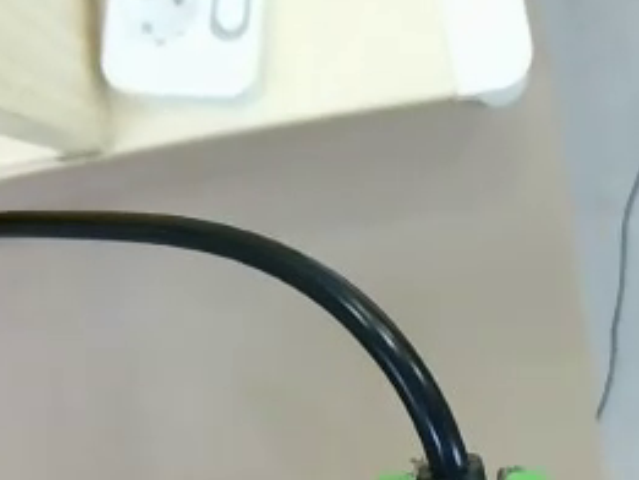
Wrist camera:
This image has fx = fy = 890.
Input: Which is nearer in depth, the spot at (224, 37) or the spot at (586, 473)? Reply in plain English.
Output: The spot at (224, 37), I think.
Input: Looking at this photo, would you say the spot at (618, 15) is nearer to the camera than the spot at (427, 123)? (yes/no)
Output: No
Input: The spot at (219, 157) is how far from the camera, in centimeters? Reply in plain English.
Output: Somewhere near 47.4 cm.
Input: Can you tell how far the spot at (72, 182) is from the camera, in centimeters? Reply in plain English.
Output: Estimated at 47.4 cm.
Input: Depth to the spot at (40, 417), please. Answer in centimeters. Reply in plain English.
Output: The depth is 47.6 cm.
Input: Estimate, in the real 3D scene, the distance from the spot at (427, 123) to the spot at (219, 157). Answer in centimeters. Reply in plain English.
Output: The distance is about 11.3 cm.
